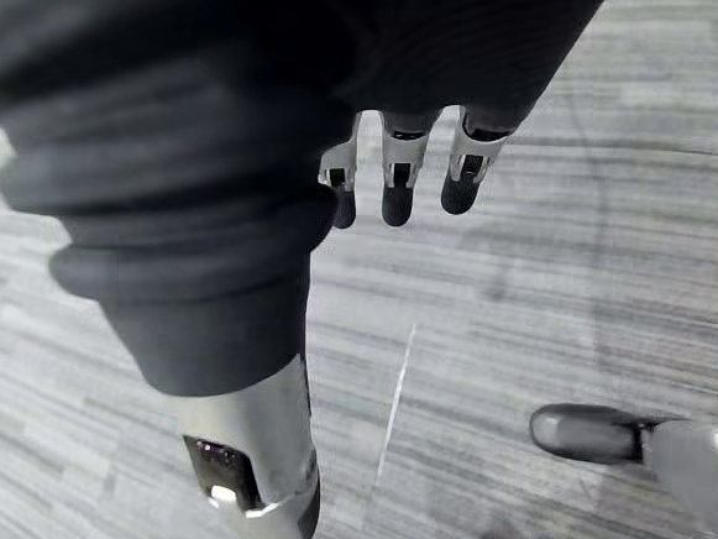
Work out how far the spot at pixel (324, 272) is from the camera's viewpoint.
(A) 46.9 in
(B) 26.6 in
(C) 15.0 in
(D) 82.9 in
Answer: (B)
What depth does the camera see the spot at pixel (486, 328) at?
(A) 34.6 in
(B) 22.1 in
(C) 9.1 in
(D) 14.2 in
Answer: (B)
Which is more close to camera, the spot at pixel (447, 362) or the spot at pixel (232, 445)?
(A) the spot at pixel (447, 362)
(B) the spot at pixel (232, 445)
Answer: (B)
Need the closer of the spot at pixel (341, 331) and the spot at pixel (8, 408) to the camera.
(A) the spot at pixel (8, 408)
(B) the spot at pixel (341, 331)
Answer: (B)
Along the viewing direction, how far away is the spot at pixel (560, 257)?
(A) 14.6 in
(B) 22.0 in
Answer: (B)
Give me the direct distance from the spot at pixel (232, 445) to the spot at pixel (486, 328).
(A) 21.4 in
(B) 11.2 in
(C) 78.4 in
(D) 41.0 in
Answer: (A)
